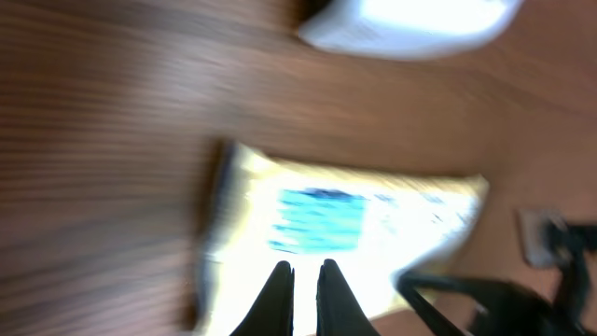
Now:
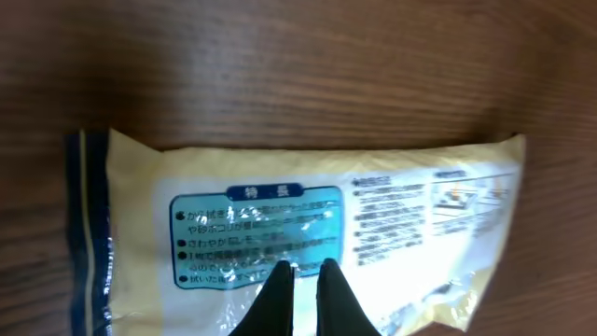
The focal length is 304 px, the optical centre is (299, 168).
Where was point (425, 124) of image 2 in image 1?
[420, 168]
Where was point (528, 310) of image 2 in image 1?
hidden
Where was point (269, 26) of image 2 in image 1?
[327, 116]
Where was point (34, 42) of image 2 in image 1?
[203, 138]
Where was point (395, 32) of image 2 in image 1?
[403, 110]
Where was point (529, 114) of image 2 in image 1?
[493, 155]
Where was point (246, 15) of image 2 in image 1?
[315, 111]
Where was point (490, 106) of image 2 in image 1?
[465, 152]
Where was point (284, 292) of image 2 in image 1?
on the gripper
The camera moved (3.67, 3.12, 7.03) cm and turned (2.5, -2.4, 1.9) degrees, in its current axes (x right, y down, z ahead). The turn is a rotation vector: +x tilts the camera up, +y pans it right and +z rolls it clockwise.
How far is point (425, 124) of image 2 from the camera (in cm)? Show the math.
In image 1: (420, 168)
Lens distortion: small
With the camera's turn undone = (420, 168) rotated by (-2.5, 2.4, -1.9) degrees = (435, 177)
Disparity in y = 177 − 124 = 53 px
Pixels from centre = 177 − 168 = 9 px
Depth = (focal length × move down − pixels from centre × move ahead) ÷ disparity = (304 × 3.12 − 9 × 7.03) ÷ 53 = (948.48 − 63.27) ÷ 53 = 885.21 ÷ 53 = 16.7 cm
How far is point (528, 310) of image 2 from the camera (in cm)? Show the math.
In image 1: hidden, so can't triangulate
Depth ≈ 27.5 cm
